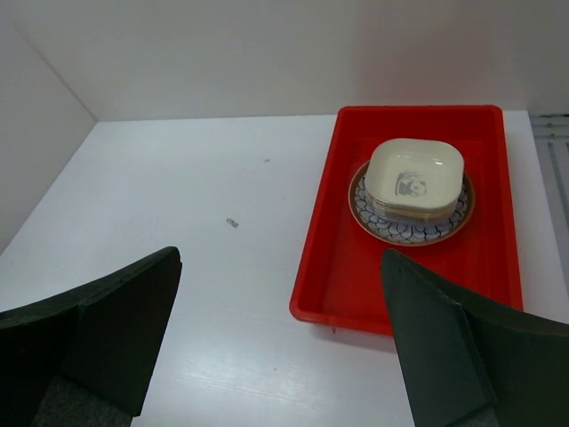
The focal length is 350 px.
- Would the round brown-rimmed plate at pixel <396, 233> remain out ahead of the end effector after it moves 0.1 meters forward? Yes or no?
- yes
- Tell me whether the jaws would still fall short of the red rectangular plastic bin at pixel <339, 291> once pushed 0.09 meters along their axis. Yes or no?
- yes
- In the photo, does the red rectangular plastic bin appear to the left of the hand? Yes or no?
- no
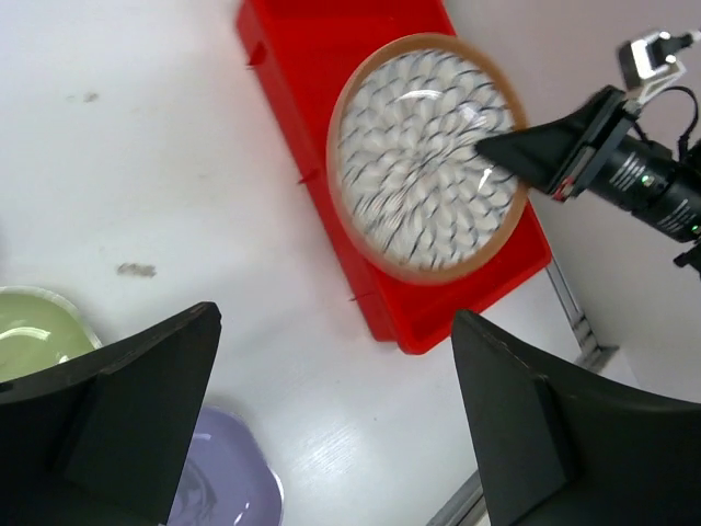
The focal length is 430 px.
- Would the green dish at pixel <45, 333> remain out ahead of the end effector after it moves 0.063 meters forward? Yes or no?
- yes
- In the photo, does the green dish at pixel <45, 333> appear to the left of the hand? Yes or no?
- yes
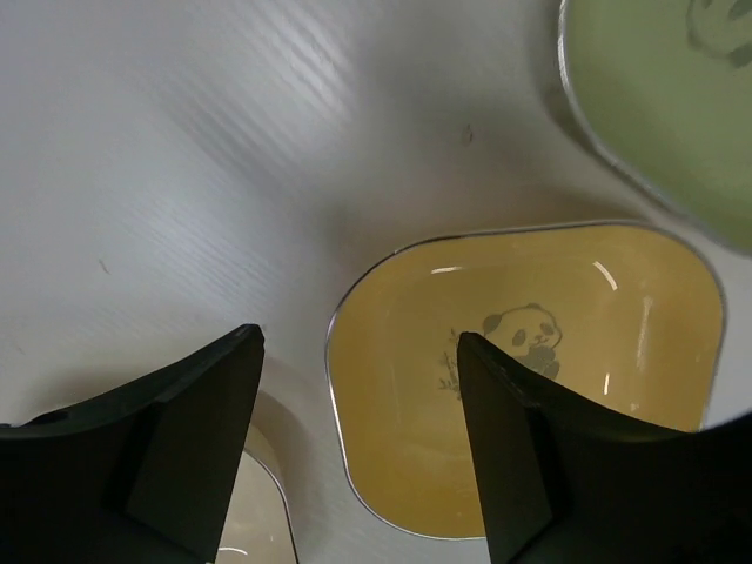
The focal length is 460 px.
- Would the plate at pixel <656, 73> remain out ahead of the end effector after it moves 0.032 meters forward? Yes or no?
- yes
- In the photo, does the plate at pixel <656, 73> appear to the left of the hand? Yes or no?
- no
